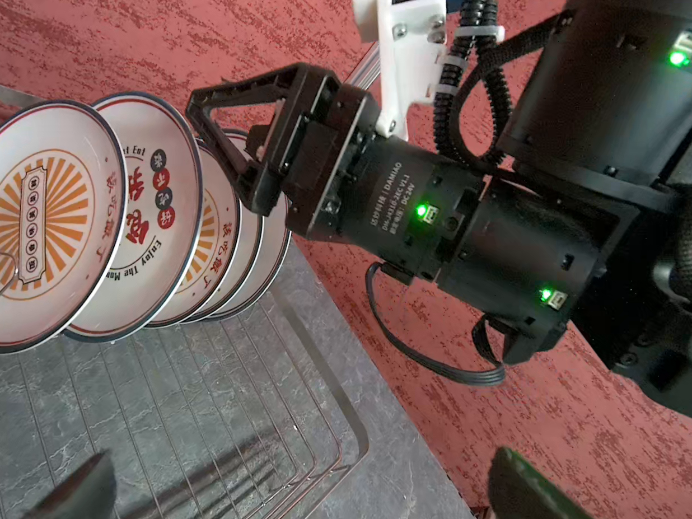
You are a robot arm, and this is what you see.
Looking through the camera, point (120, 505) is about 27.4 cm away.
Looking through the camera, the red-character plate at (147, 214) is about 29.8 cm away.
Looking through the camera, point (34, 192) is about 26.7 cm away.
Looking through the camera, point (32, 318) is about 24.0 cm away.
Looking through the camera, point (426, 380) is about 74.8 cm away.
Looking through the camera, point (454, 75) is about 17.5 cm away.
